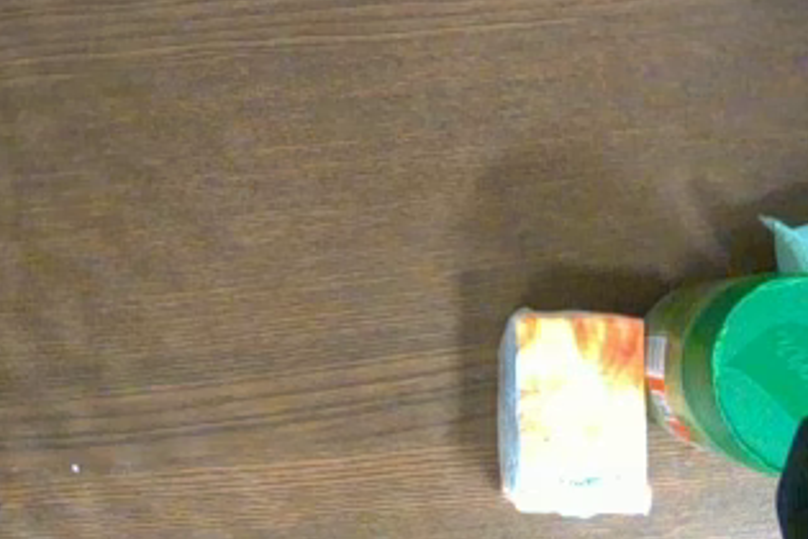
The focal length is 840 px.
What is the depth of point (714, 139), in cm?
36.2
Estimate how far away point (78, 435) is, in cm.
35.5
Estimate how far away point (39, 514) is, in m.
0.350
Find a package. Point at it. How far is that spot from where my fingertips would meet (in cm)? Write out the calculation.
Where the fingertips would meet: at (311, 487), depth ≈ 9.5 cm
Package: at (575, 352), depth ≈ 32.0 cm
Ahead = object depth − fingertip depth = 32.0 − 9.5 = 22.5 cm
Right of the fingertips ≈ 9.9 cm
Down from the fingertips ≈ 2.8 cm
Straight-line distance = √(ahead² + right² + down²) = √(22.5² + 9.9² + 2.8²) = 24.7 cm
